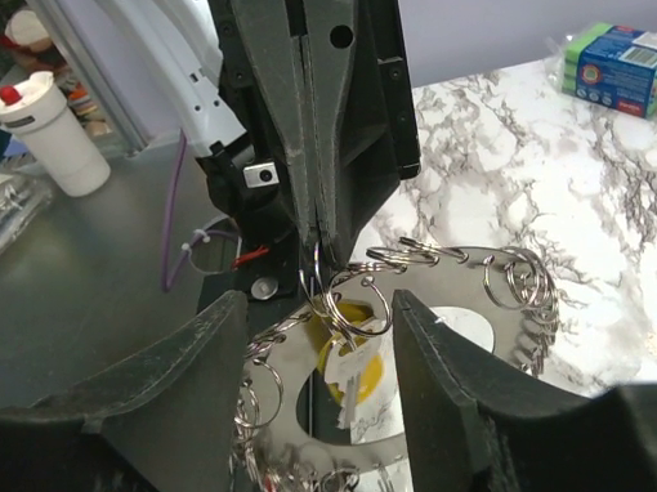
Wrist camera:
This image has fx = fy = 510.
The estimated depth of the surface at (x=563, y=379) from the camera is 404 mm.
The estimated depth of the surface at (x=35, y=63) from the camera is 2151 mm.
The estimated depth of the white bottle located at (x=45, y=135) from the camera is 688 mm.
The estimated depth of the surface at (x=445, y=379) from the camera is 81 mm.
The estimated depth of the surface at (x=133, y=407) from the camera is 69 mm.
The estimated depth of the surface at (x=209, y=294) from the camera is 566 mm.
